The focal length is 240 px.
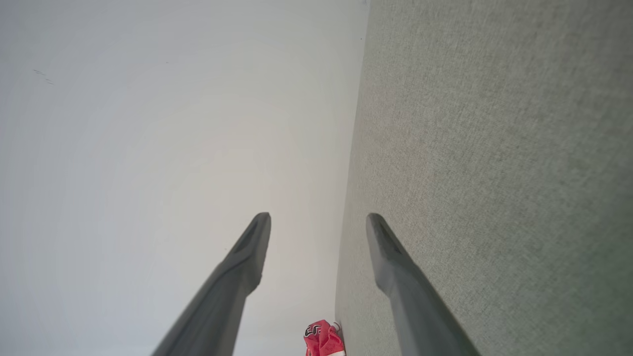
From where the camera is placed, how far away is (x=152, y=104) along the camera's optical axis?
54.4cm

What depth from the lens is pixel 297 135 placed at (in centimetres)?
60.8

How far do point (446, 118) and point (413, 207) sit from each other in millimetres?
75

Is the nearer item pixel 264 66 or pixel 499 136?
pixel 499 136

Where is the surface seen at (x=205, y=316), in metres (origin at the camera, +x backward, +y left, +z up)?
(-0.065, 0.029, -0.037)

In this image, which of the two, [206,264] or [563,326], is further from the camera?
[206,264]

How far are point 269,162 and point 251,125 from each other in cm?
10.4

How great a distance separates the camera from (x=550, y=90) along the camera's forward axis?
95 millimetres

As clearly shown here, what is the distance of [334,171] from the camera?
0.664 m

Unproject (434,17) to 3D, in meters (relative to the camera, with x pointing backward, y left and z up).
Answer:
(-0.163, -0.081, 0.108)

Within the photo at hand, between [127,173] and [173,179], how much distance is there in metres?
0.112

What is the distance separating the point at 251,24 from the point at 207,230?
1.789 feet

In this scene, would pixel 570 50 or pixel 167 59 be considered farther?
pixel 167 59

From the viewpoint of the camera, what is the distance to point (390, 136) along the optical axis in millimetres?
234

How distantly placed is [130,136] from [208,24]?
1.050ft

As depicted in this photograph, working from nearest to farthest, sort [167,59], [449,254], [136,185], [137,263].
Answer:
[449,254]
[167,59]
[136,185]
[137,263]

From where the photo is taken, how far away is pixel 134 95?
53.1cm

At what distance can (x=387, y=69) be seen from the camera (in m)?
0.239

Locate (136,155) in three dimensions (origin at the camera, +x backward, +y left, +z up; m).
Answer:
(-0.593, 0.439, 0.054)

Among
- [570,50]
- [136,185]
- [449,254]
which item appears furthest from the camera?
[136,185]

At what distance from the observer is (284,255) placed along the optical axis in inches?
30.83

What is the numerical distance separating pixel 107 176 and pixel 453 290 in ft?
2.534

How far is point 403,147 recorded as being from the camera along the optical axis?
0.211 metres
